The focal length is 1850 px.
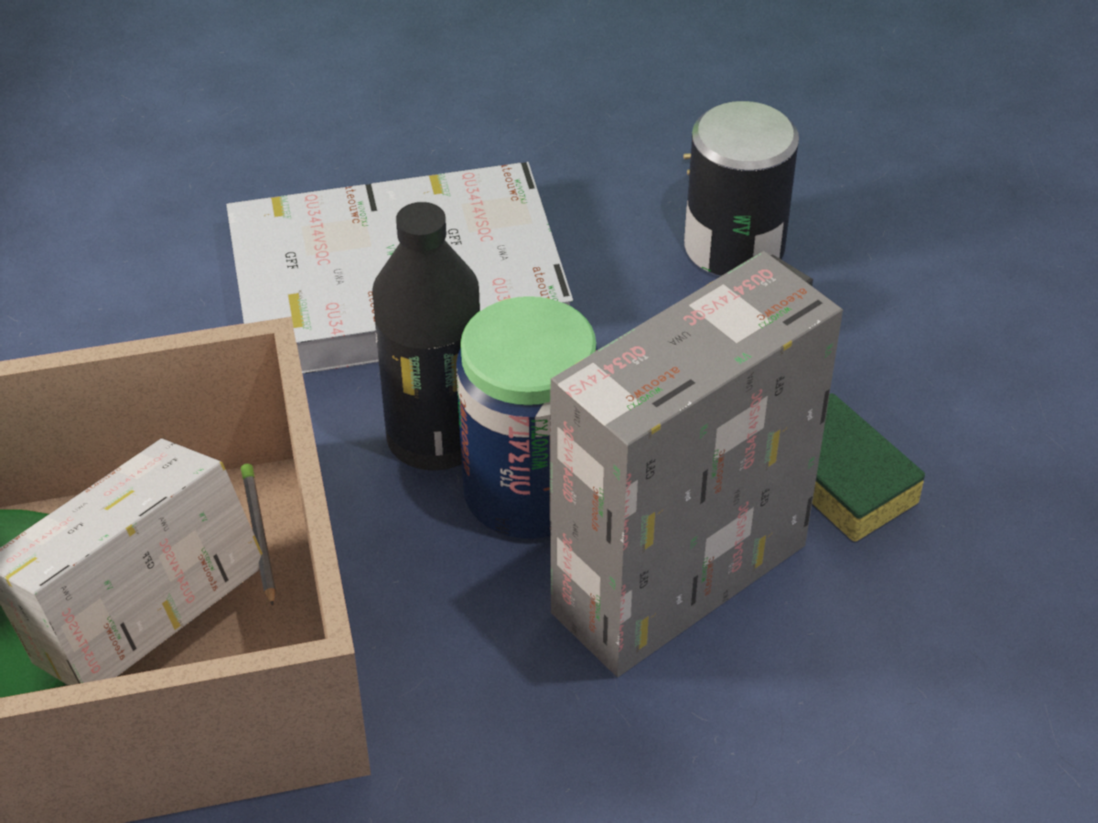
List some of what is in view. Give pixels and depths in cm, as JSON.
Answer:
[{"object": "pencil", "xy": [258, 530], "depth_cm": 111.3}, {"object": "box", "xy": [687, 458], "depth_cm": 100.2}]

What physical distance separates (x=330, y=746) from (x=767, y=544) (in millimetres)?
295

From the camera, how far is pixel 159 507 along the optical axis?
1047mm

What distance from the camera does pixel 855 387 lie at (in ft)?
4.158

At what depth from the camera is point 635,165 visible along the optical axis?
4.688 feet

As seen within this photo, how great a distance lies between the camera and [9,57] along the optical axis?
152.4 centimetres

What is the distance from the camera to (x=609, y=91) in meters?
1.491

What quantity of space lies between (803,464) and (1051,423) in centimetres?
23.6

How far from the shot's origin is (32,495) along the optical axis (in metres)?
1.190

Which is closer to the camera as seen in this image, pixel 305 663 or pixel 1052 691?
pixel 305 663

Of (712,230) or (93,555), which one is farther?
(712,230)

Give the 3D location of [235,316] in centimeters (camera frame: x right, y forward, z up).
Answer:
(-22.3, 131.5, 6.7)

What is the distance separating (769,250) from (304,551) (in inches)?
15.94

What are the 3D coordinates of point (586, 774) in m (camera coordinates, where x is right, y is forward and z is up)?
(0.022, 1.059, -0.209)

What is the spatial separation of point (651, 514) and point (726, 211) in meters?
0.348

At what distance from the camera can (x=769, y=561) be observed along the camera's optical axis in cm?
115.1

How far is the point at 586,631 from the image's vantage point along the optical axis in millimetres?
1108
